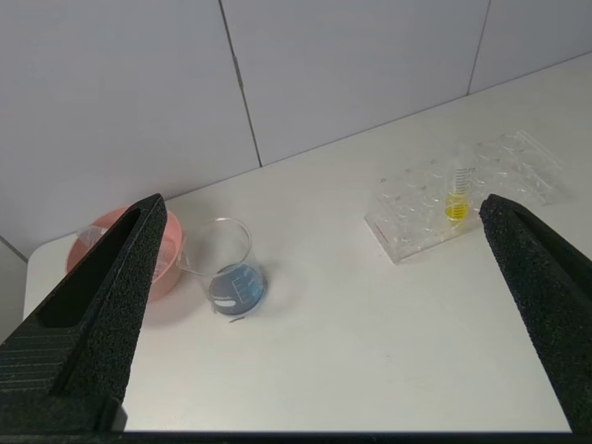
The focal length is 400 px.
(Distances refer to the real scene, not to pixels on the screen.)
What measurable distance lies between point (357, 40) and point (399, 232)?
0.28m

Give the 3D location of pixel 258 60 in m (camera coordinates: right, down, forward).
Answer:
(-0.050, -0.217, 0.532)

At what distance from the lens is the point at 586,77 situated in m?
0.72

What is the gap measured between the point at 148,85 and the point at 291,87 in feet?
0.66

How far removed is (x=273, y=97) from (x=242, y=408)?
414mm

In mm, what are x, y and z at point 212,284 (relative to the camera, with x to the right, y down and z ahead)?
(-95, 71, 451)

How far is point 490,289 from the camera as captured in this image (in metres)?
0.49

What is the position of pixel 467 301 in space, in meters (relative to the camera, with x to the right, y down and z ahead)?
(0.208, 0.097, 0.484)

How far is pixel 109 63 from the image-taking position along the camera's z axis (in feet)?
1.52

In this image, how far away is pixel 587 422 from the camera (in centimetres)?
7.5

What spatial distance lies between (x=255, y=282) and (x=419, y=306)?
0.20 metres

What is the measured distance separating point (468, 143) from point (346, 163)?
20.2 centimetres

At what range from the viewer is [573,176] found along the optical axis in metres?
0.58

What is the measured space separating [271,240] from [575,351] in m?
0.51

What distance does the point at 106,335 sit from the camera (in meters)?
0.08

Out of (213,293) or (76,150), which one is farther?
(76,150)

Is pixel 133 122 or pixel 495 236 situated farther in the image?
pixel 133 122

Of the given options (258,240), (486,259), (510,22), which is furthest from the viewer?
(510,22)

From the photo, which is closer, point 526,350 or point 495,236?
point 495,236

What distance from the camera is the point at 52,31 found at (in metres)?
0.42

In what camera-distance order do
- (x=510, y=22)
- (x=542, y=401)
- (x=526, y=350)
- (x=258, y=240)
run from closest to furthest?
(x=542, y=401) → (x=526, y=350) → (x=258, y=240) → (x=510, y=22)

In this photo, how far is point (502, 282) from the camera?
494mm

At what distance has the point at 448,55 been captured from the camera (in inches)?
25.26
